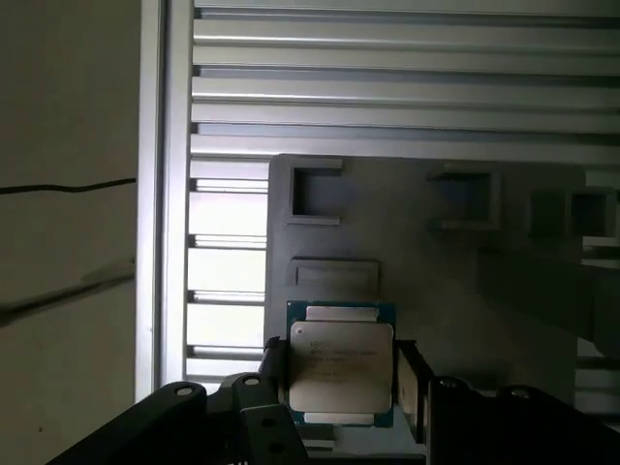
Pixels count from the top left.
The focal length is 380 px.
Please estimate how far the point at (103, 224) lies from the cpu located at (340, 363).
1129 mm
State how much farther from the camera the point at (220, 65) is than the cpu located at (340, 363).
111 mm
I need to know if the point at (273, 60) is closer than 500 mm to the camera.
yes
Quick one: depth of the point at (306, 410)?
156 mm
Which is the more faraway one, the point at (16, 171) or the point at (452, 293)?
the point at (16, 171)
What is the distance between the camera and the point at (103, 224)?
1100 mm
